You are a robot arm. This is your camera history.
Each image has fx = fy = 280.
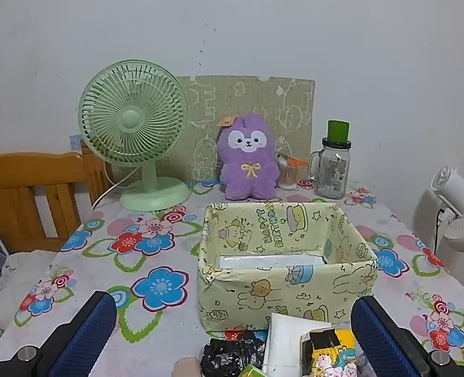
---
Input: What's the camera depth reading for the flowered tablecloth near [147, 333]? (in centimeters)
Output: 29.8
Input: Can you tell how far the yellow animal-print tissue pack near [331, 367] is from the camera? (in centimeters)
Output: 20.3
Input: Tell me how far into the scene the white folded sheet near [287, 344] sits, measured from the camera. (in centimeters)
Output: 23.9
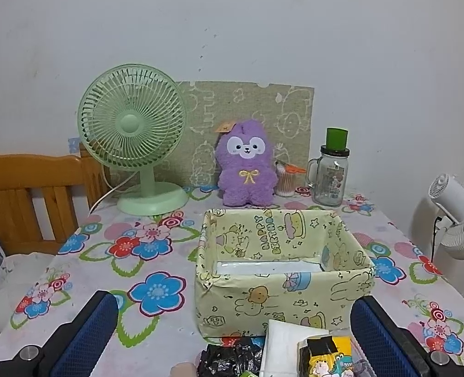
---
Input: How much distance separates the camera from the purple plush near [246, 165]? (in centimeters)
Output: 65.0
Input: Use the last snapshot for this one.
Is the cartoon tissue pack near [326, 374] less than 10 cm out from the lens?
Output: no
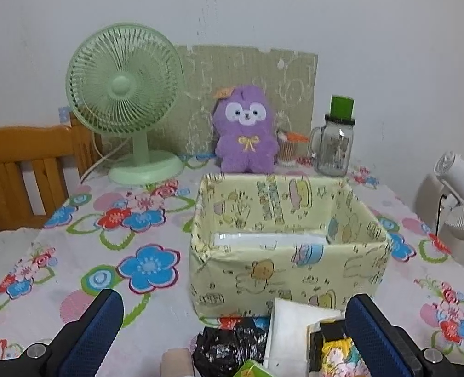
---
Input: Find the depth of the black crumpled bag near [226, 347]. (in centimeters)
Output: 21.8
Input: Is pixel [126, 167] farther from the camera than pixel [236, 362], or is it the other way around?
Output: pixel [126, 167]
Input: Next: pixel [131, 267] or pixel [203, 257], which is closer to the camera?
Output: pixel [203, 257]
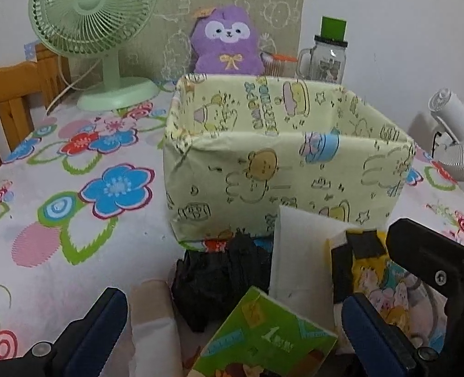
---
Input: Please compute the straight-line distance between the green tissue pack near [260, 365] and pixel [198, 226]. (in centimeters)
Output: 11.8
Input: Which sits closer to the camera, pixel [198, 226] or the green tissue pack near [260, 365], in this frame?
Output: green tissue pack near [260, 365]
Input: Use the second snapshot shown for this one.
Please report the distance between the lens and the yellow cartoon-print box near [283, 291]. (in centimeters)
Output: 26.9
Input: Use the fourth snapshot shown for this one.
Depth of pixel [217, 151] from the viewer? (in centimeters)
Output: 17.3
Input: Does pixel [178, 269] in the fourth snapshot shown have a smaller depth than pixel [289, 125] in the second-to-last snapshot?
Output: yes
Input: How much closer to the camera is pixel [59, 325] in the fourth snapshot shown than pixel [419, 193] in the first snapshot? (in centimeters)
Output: 67.8
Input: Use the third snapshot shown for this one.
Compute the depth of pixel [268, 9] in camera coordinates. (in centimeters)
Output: 59.1
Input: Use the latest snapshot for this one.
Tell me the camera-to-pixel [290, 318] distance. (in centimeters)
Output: 12.7
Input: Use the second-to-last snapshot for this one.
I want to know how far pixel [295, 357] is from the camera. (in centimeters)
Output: 19.9
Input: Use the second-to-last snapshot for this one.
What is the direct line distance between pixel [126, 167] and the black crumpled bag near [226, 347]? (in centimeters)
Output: 47.9
